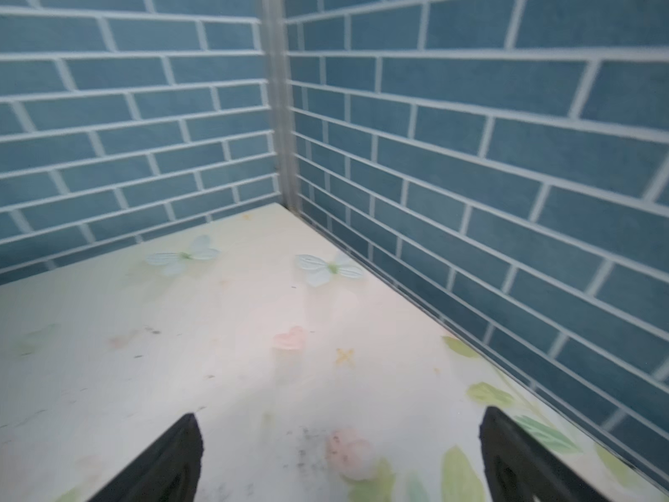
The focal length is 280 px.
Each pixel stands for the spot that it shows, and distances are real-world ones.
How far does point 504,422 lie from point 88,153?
1.838ft

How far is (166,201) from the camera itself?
0.501 meters

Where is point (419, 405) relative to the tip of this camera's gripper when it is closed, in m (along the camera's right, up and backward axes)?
(0.079, -0.082, -0.168)

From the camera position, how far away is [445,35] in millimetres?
275

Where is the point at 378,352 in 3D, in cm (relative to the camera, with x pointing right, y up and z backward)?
(4.8, -10.5, -30.9)

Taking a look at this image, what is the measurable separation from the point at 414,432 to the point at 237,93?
52.6cm

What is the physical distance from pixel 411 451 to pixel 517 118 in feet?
0.910

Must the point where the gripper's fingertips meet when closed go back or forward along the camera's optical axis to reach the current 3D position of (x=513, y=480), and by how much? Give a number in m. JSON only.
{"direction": "back", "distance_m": 0.018}

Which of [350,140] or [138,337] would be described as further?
[350,140]

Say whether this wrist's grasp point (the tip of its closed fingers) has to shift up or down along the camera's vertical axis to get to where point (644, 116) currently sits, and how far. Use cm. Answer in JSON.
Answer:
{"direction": "up", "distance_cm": 13.5}

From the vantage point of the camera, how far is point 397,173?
1.248 feet

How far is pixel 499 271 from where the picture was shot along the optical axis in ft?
0.996

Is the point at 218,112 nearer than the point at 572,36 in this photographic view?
No

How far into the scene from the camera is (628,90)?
0.188 m

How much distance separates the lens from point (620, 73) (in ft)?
0.620

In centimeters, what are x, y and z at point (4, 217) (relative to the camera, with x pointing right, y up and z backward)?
(-46.7, 4.4, -39.7)

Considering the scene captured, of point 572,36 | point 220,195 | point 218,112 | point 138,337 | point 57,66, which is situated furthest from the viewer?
point 220,195

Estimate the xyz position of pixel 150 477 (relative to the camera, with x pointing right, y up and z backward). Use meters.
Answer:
(-0.045, -0.052, -0.067)

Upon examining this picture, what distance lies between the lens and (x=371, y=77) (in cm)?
36.9

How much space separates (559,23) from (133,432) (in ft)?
1.482

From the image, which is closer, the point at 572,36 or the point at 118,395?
the point at 572,36

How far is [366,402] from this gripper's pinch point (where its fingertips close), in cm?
18.9

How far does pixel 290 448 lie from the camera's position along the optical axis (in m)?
0.228

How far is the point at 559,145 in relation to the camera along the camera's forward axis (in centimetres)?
22.6

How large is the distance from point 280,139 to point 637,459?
62.2 centimetres

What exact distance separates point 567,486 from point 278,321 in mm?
310

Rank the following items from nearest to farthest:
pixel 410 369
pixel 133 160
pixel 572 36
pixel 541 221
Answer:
1. pixel 572 36
2. pixel 541 221
3. pixel 410 369
4. pixel 133 160
